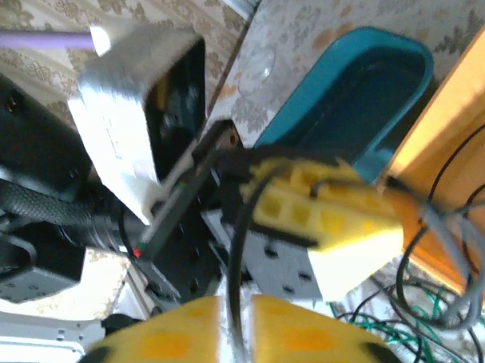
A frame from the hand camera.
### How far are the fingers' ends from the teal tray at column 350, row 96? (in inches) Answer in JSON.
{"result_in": 16.2}

